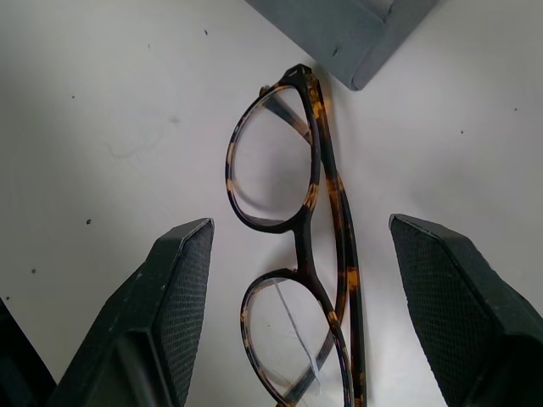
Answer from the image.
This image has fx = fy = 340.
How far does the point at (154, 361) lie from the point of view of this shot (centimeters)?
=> 6.1 centimeters
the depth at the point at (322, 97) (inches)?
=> 5.3 inches
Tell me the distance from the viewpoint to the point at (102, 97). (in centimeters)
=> 17.0 centimeters
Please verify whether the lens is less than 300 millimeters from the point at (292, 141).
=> yes
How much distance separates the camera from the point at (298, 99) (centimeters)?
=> 13.9 centimeters
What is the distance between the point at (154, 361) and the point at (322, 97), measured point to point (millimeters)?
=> 110 millimeters
